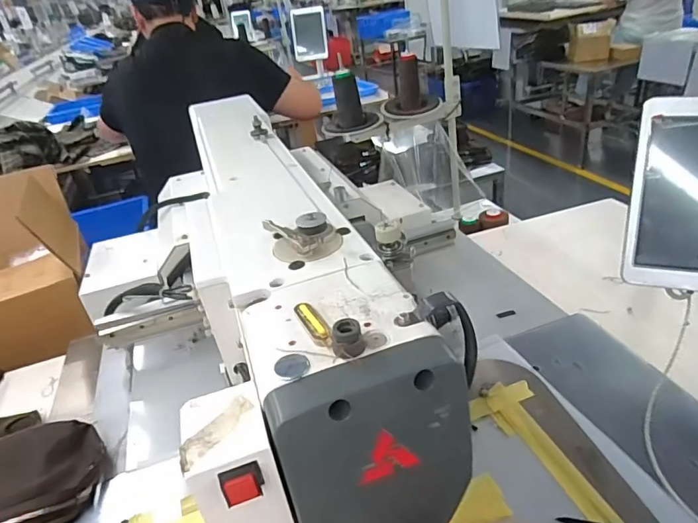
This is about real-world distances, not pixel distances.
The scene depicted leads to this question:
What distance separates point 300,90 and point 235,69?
244 millimetres

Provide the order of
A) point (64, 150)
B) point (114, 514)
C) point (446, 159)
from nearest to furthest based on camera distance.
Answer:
point (114, 514)
point (446, 159)
point (64, 150)

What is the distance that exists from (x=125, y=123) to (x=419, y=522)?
142.5 centimetres

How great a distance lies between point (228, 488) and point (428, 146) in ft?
3.137

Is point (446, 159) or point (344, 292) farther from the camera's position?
point (446, 159)

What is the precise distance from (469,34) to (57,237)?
0.852 m

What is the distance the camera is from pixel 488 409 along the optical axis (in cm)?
54.0

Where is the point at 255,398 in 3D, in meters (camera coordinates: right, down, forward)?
(-0.052, 0.076, 0.268)

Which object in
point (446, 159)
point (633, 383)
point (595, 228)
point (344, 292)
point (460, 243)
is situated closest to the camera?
point (344, 292)

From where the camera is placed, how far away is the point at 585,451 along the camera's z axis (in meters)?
0.475

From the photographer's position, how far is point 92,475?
522mm

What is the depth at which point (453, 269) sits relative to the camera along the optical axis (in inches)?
30.76

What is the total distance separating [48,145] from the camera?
161.2cm

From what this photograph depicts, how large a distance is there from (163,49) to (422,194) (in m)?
0.873

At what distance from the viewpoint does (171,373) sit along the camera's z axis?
65.7cm

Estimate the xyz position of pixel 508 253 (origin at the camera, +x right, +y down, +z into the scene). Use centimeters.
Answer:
(28.1, -1.5, 85.5)

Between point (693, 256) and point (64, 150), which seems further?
point (64, 150)

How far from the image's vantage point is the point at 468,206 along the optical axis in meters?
1.226

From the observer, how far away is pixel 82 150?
64.07 inches

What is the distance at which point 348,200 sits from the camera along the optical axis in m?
0.835

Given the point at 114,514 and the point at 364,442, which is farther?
the point at 114,514

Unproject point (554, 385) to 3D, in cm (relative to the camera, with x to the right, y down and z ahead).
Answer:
(23.4, 14.2, 55.1)

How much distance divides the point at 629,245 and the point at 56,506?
684 mm
